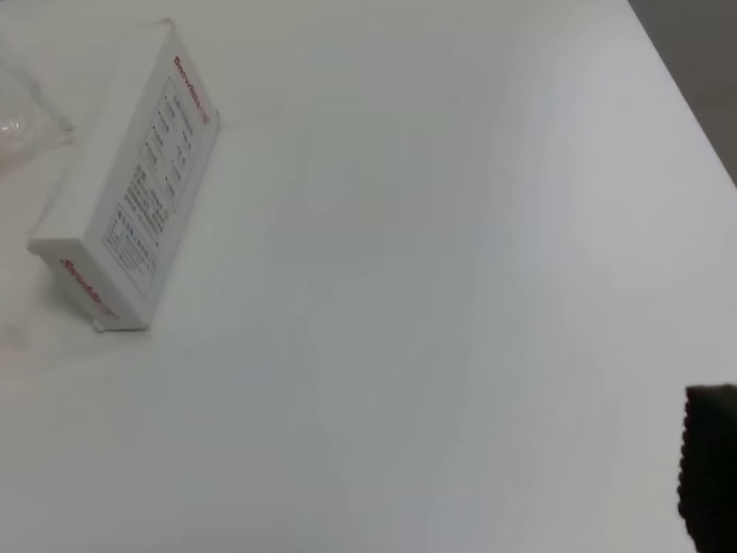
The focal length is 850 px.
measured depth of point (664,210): 449 mm.
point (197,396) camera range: 414 mm.
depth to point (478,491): 364 mm.
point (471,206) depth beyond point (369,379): 62 mm.
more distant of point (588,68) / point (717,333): Point (588,68).
